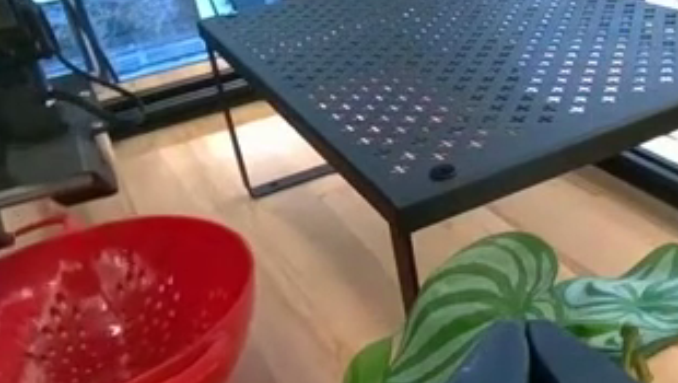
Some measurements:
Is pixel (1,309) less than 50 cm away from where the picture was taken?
yes
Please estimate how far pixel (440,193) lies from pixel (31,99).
~55.6 cm
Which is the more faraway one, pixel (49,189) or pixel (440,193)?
I'd go with pixel (49,189).
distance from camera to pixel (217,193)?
The camera is 58.3 cm from pixel (217,193).
